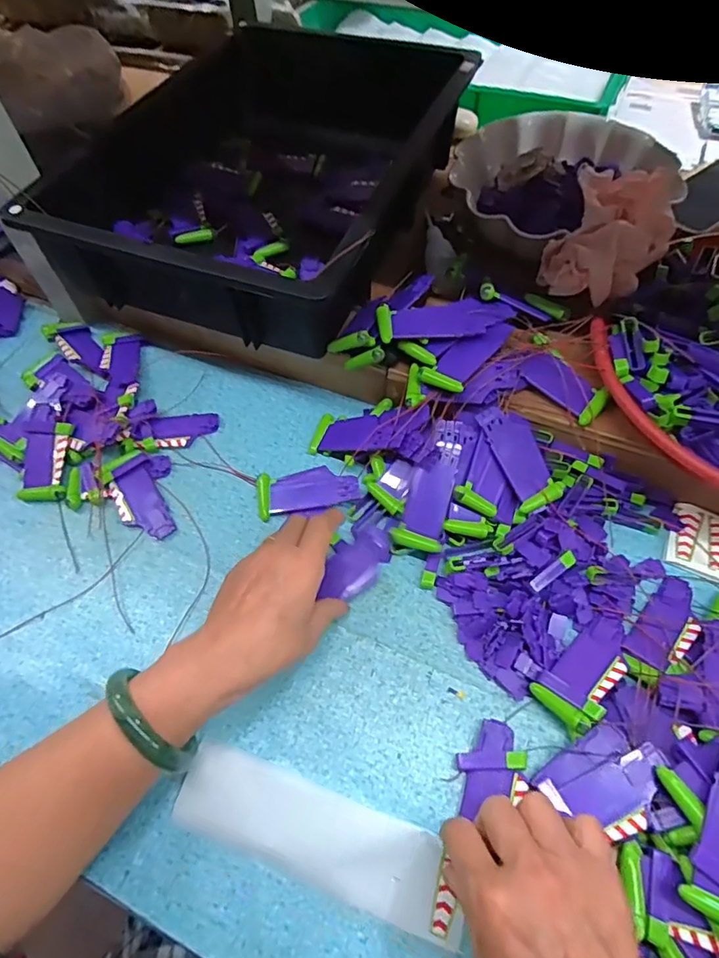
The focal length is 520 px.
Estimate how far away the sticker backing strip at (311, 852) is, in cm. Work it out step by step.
Opposite edges: (180, 785), (462, 918)
Physical span: about 20.1 cm
Span in the image = sqrt((462 - 180)^2 + (918 - 785)^2) = 312 px
Distance = focal length * physical span / span in the image = 520 * 20.1 / 312 = 33.5 cm
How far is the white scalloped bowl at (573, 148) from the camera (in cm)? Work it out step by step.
Opposite edges: (483, 241), (649, 135)
Physical span: about 20.7 cm
Span in the image = sqrt((649 - 483)^2 + (241 - 135)^2) = 197 px
Distance = focal length * physical span / span in the image = 520 * 20.7 / 197 = 54.6 cm
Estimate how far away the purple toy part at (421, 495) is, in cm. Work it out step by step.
Opposite edges: (442, 420), (417, 550)
Physical span: about 10.8 cm
Span in the image = sqrt((442 - 417)^2 + (550 - 420)^2) = 132 px
Distance = focal length * physical span / span in the image = 520 * 10.8 / 132 = 42.5 cm
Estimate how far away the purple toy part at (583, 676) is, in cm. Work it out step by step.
Opposite edges: (621, 623), (541, 704)
Physical span: about 8.2 cm
Span in the image = sqrt((621 - 541)^2 + (704 - 623)^2) = 114 px
Distance = focal length * physical span / span in the image = 520 * 8.2 / 114 = 37.4 cm
